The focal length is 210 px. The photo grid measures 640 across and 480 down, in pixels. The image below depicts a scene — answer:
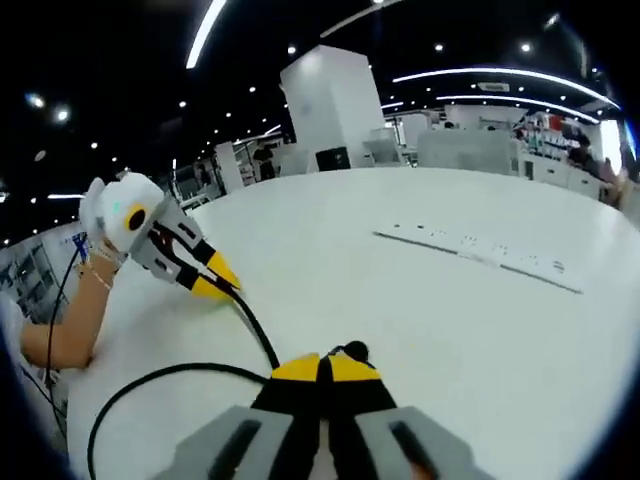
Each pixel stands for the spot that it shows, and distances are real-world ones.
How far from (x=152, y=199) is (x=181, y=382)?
0.17 meters

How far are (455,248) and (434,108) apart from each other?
22.568ft

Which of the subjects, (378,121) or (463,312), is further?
(378,121)

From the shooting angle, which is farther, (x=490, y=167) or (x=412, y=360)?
(x=490, y=167)

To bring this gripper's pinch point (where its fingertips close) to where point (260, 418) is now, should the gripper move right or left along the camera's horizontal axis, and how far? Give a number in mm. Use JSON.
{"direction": "left", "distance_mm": 35}

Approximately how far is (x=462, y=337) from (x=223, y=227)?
2.055ft

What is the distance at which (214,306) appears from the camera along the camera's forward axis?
22.3cm

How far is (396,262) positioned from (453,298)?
8.0cm

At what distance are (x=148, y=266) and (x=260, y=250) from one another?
0.19 meters

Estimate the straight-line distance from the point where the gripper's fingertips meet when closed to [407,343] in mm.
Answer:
49

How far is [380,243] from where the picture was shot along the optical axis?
0.876 feet

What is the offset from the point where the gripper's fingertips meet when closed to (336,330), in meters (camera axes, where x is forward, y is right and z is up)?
(0.031, 0.000, -0.004)

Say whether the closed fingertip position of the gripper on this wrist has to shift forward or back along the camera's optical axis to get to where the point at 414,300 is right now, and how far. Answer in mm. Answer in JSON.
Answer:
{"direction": "forward", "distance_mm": 38}

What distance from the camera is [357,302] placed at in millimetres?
183

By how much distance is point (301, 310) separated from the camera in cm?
18.9

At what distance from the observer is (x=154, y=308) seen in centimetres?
24.6

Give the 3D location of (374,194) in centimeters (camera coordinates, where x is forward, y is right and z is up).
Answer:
(49.1, 12.7, 15.0)

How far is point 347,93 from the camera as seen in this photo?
2237 millimetres

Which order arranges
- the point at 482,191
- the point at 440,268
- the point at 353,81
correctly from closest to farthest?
the point at 440,268, the point at 482,191, the point at 353,81

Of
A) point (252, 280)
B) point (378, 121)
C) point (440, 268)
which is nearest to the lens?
point (440, 268)

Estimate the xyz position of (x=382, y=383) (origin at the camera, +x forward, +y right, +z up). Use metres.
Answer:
(0.079, 0.027, -0.057)

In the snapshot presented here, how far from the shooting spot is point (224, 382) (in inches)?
5.01

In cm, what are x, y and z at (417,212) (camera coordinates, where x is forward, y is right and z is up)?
(33.2, 16.3, 7.4)

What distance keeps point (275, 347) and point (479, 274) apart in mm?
201

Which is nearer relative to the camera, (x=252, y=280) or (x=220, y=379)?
(x=220, y=379)

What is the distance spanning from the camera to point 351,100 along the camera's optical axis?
2311 millimetres

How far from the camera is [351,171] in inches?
38.30
